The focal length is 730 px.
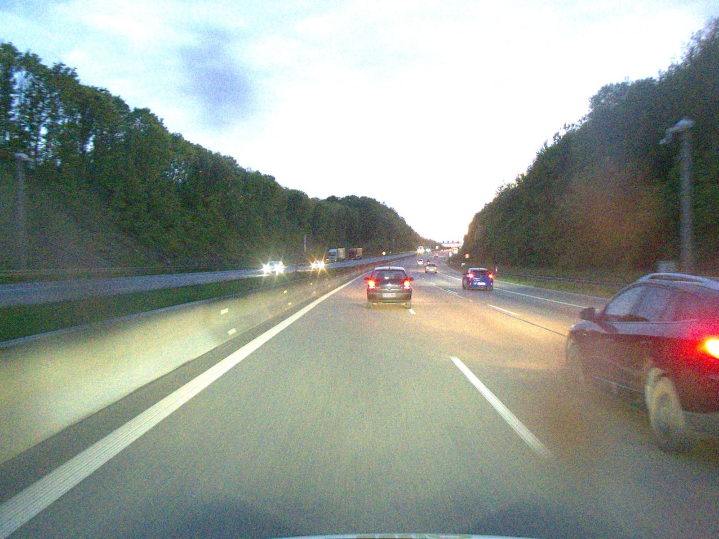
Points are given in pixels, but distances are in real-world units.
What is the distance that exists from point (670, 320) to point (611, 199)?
73825mm

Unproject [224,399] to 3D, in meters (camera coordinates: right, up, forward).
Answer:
(-1.51, -1.39, 8.20)

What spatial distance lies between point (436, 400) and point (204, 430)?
109 inches

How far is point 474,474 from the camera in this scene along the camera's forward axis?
537cm

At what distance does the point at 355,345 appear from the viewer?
1376 cm

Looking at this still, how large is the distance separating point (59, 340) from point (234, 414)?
182 centimetres

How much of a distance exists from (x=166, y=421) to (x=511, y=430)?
3273 mm

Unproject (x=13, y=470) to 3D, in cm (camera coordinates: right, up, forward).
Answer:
(-251, -139, 533)

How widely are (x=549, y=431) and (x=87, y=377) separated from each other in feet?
15.2

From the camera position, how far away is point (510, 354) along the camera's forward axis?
41.9ft

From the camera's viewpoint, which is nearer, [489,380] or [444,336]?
[489,380]

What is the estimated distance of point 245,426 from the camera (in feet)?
22.5

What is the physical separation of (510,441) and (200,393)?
384 centimetres

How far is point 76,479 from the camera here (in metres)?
5.11

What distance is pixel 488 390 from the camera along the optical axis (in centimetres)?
897

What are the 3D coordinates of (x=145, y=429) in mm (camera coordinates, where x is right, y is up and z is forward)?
(-1943, -1383, 6637)

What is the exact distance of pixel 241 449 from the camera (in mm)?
5968

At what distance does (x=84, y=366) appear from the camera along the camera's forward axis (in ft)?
24.6

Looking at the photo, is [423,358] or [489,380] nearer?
[489,380]

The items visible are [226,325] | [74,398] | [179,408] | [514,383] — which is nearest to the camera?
[74,398]

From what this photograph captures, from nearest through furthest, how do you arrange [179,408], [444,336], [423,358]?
1. [179,408]
2. [423,358]
3. [444,336]

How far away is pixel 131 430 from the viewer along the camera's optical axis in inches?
260

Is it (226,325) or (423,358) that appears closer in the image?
(423,358)
